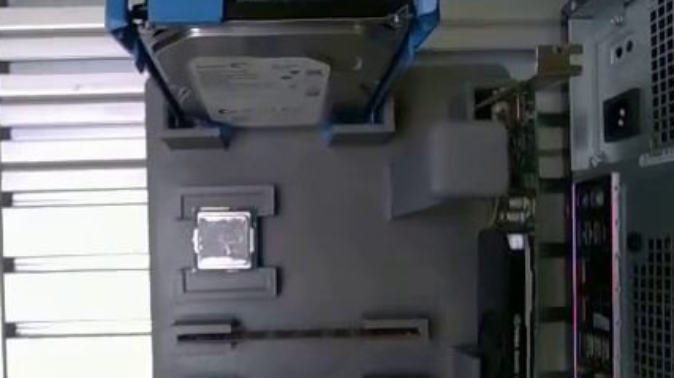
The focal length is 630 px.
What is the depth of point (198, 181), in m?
0.366
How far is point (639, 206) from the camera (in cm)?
30.1
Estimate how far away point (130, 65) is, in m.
0.373
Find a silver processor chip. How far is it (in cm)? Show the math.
Location: (223, 231)
Edge pixels: (193, 239), (253, 239)
Apparent span = 253 - 193 = 60 px
True span ~ 3.4 cm
Distance = focal length * true span / apparent span = 630 * 3.4 / 60 = 35.7 cm
